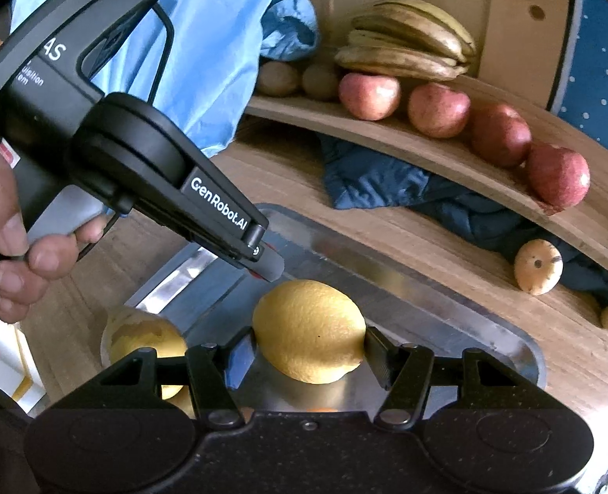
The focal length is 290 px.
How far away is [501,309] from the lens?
206 millimetres

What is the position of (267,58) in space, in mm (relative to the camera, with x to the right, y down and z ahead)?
(-50, -251, 329)

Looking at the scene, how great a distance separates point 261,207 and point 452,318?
19.2cm

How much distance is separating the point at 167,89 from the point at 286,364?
0.332 metres

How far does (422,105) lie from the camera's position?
24.5 centimetres

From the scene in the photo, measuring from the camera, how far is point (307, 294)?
134 millimetres

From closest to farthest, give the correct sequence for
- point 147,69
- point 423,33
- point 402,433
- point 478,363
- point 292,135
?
1. point 402,433
2. point 478,363
3. point 423,33
4. point 147,69
5. point 292,135

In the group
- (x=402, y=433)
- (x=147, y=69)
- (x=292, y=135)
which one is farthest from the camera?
(x=292, y=135)

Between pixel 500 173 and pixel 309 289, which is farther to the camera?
pixel 500 173

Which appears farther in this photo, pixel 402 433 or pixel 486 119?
pixel 486 119

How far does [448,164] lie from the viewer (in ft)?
0.777

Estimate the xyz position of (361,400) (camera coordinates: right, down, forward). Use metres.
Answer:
(0.036, 0.097, 0.164)

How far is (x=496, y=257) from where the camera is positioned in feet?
0.806

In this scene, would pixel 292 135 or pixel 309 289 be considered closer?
pixel 309 289

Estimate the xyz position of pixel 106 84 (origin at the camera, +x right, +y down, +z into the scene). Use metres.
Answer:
(-0.200, -0.168, 0.210)

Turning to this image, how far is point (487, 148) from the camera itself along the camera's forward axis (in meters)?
0.230

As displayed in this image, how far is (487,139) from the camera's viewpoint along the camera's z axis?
224 millimetres

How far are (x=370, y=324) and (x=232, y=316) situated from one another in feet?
0.332

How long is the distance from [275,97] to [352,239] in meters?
0.234

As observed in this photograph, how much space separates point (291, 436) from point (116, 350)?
13.9cm

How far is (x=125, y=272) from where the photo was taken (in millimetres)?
235

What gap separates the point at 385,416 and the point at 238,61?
14.22 inches

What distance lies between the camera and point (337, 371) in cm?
12.5
